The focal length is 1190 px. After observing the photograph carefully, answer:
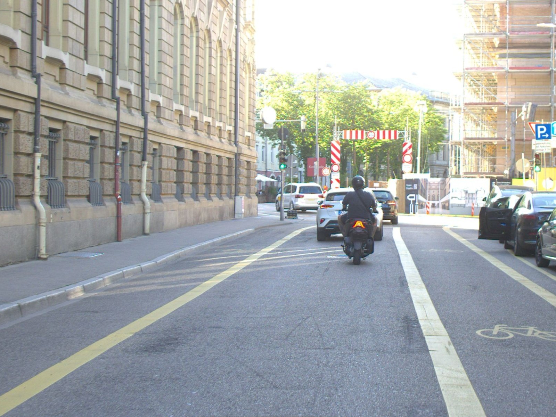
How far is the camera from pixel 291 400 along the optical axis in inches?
329

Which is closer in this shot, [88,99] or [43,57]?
[43,57]

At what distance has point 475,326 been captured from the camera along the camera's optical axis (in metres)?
13.1

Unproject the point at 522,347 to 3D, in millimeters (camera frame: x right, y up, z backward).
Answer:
(2366, -1335, -11540)

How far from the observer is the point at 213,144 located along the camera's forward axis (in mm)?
44672

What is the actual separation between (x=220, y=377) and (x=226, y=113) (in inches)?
1620

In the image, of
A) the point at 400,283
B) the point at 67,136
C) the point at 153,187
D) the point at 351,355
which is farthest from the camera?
the point at 153,187

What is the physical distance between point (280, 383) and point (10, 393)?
2.01 meters

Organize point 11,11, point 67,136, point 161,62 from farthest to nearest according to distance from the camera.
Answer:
point 161,62 → point 67,136 → point 11,11

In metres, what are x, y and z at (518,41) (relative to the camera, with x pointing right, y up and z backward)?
(14.21, 9.79, -70.26)

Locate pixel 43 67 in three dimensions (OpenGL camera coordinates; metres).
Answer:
(-4.42, 2.64, -22.43)

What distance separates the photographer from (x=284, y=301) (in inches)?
613

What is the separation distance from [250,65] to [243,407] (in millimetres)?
47256

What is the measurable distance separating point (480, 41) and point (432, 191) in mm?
10710

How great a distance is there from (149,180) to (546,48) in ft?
139

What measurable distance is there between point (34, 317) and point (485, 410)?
7.20 metres

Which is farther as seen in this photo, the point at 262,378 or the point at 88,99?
the point at 88,99

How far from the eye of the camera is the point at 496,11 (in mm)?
72099

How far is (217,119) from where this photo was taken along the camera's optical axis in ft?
150

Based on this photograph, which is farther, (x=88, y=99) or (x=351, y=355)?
(x=88, y=99)

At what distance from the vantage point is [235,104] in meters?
53.4

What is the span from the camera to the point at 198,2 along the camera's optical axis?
4140 centimetres

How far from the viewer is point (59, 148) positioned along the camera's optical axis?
2468 centimetres
